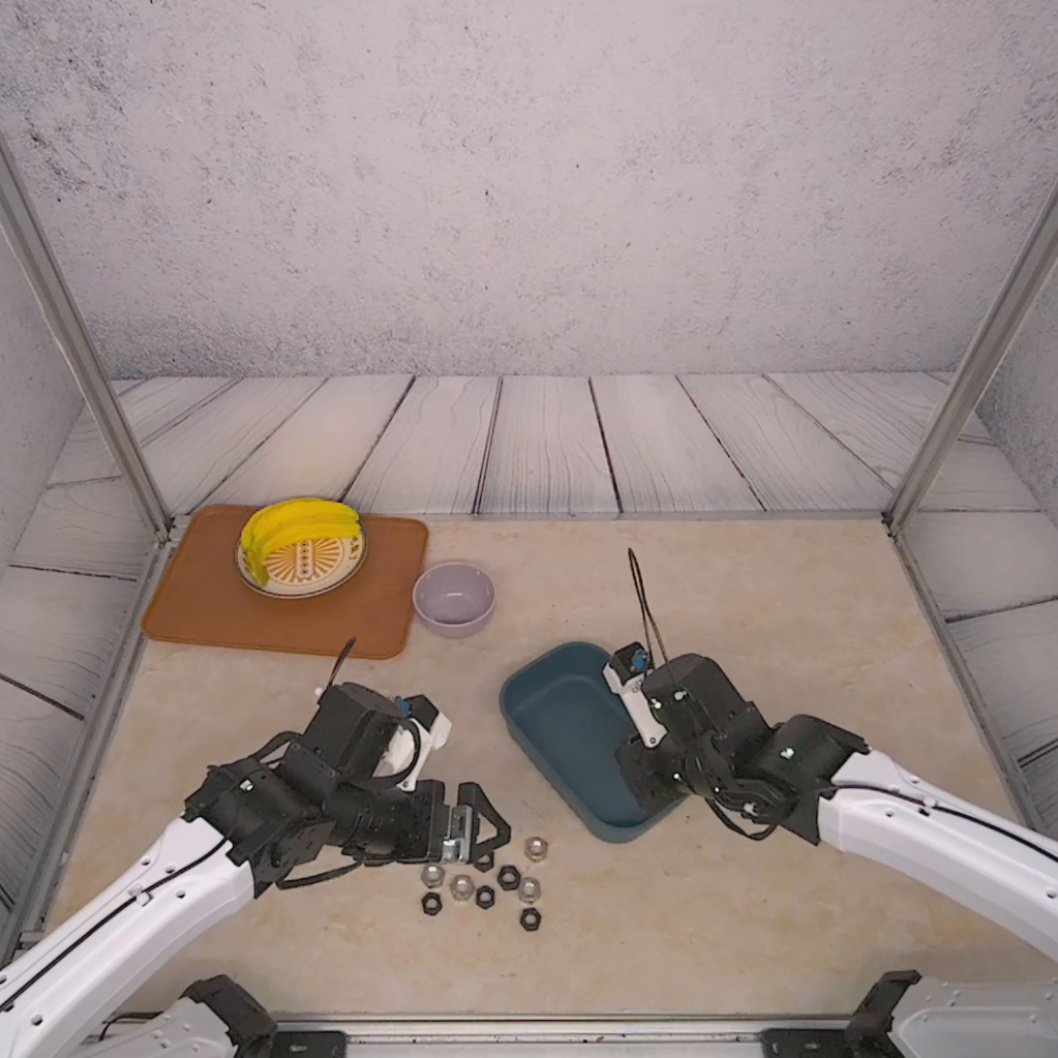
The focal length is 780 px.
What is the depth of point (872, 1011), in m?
0.662
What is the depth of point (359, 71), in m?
0.805
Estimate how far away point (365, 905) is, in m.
0.858
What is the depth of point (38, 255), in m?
0.916
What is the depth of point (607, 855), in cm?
88.6
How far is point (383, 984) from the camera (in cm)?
80.6
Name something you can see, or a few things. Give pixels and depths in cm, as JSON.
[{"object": "patterned round plate", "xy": [308, 569], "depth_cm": 115.8}, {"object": "brown rectangular mat", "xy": [202, 594], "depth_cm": 112.9}, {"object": "lilac plastic bowl", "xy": [451, 599], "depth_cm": 109.0}, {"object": "yellow banana bunch", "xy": [268, 526], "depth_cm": 115.1}]
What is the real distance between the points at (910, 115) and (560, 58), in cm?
38.4
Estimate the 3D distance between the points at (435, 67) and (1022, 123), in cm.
63.0
